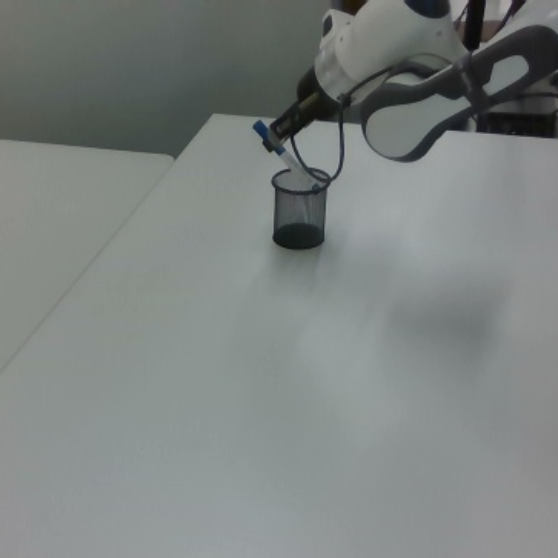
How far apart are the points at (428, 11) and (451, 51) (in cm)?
6.2
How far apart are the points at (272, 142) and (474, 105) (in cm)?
39.0
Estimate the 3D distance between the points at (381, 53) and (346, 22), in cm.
12.9
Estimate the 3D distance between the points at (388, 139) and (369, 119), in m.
0.034
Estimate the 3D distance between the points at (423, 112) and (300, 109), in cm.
24.7
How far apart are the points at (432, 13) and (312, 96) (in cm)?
21.0
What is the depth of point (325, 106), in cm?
128.1
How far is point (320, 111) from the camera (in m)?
1.292
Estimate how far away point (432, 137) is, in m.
1.117
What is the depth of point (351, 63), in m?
1.200
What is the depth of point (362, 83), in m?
1.218
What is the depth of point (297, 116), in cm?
132.0
